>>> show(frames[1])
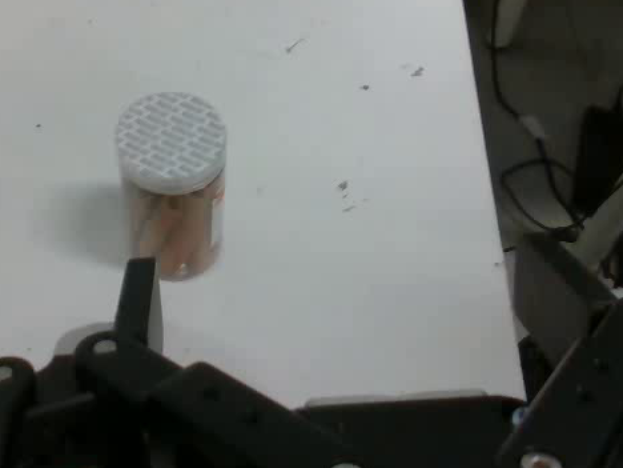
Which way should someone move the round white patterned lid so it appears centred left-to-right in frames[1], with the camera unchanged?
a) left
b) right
b)
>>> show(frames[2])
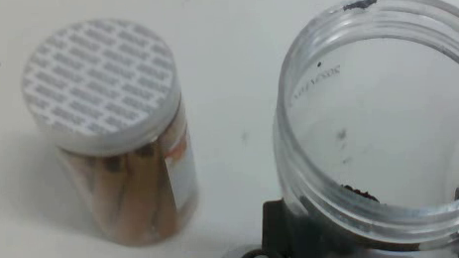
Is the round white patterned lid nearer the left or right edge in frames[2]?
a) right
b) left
b)
